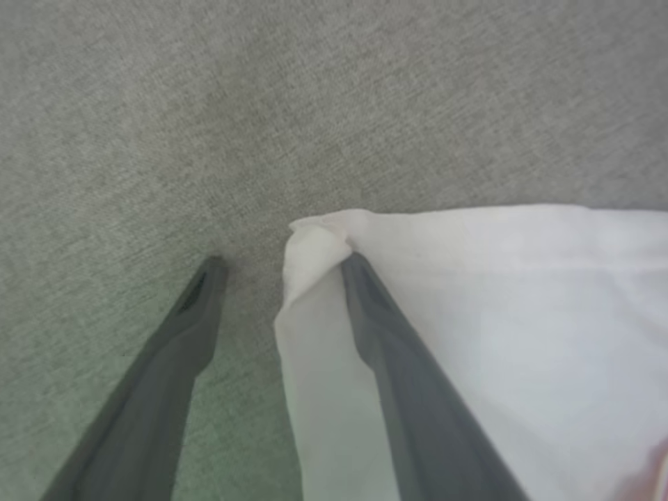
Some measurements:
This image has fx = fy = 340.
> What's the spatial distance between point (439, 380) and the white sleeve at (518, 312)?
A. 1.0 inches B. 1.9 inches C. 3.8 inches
B
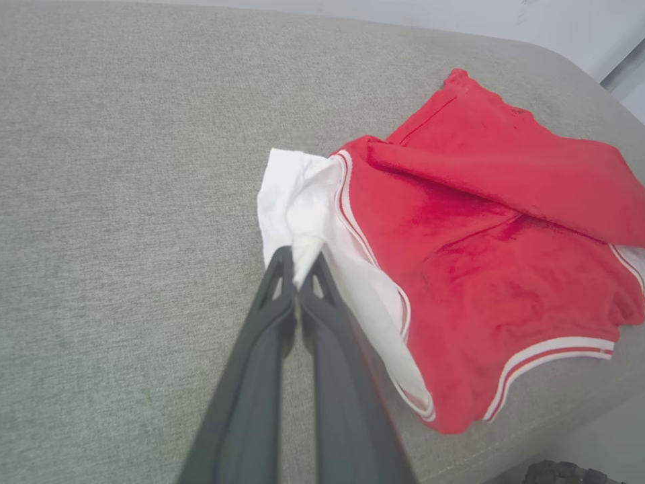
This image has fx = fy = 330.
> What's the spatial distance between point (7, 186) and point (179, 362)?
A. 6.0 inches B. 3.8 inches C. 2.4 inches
A
